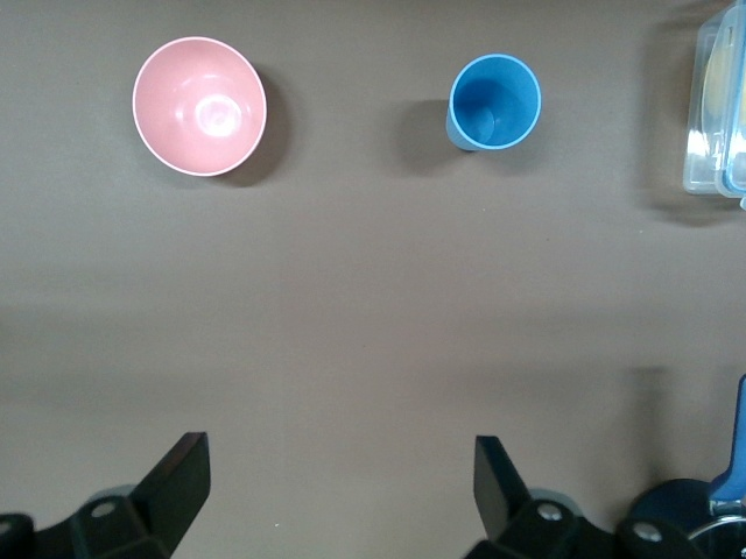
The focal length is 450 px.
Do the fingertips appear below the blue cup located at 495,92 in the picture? yes
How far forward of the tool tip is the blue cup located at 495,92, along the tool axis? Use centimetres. 32cm
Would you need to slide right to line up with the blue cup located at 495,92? yes
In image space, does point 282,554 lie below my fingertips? yes
